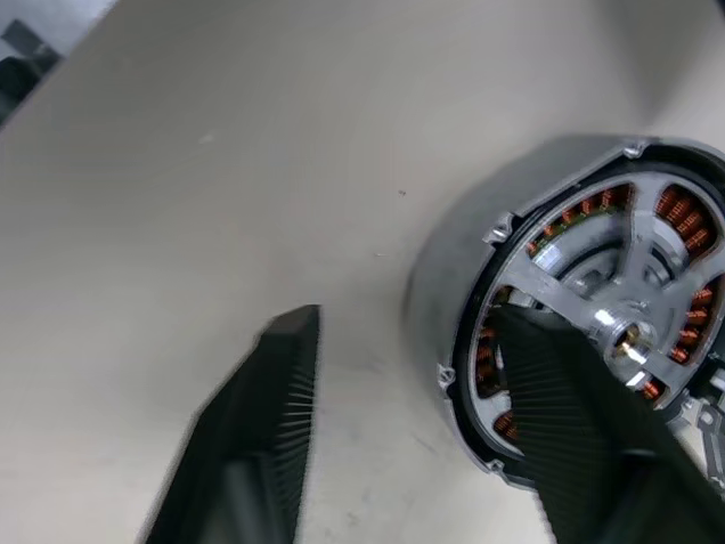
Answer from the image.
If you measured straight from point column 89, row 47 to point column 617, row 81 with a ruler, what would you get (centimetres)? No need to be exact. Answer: 13 centimetres.
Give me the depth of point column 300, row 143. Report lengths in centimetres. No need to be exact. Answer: 11 centimetres.
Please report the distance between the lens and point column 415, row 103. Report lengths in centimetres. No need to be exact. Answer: 11 centimetres.
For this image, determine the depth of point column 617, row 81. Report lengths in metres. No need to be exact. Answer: 0.13 metres.
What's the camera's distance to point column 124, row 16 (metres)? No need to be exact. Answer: 0.09 metres.
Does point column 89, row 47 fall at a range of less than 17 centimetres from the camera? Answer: Yes.
